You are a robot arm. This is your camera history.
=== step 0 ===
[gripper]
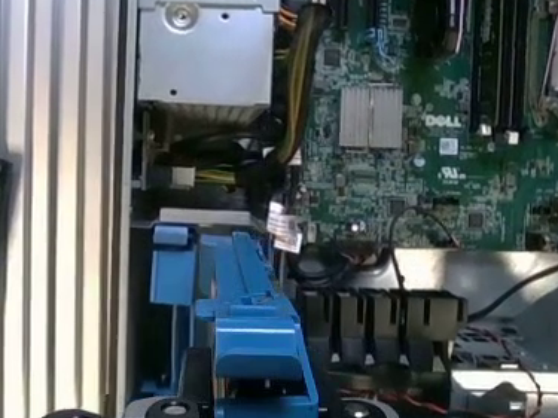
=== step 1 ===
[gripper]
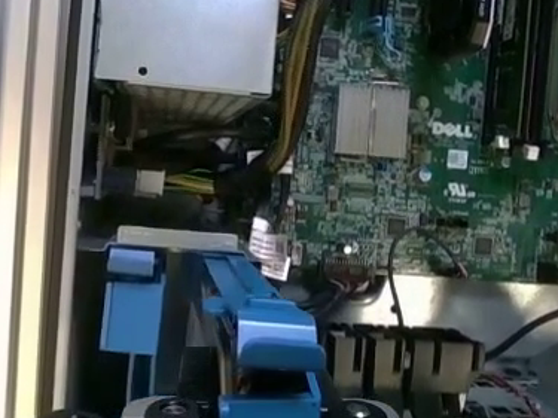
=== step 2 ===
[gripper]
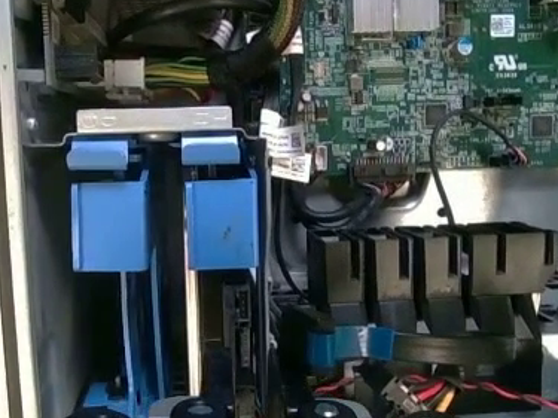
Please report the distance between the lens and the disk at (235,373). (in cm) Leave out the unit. 18.4
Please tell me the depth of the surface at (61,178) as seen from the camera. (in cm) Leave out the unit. 17.4
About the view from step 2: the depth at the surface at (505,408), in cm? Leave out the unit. 25.3
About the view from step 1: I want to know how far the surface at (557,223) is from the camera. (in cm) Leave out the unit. 40.0
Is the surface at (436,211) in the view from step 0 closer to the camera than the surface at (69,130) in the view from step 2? no
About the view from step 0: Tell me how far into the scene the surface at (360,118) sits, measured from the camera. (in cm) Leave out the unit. 42.3
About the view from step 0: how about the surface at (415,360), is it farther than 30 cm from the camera yes
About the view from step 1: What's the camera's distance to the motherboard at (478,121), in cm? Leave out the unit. 38.4
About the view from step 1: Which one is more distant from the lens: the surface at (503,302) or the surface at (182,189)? surface at (503,302)
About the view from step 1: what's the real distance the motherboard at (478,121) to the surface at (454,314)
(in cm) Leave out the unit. 12.6
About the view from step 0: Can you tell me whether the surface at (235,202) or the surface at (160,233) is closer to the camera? surface at (160,233)
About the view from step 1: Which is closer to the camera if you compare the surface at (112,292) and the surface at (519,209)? surface at (112,292)
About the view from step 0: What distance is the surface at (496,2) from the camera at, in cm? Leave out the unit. 41.8
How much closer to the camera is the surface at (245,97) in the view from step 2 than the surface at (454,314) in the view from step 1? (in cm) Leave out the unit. 14.8
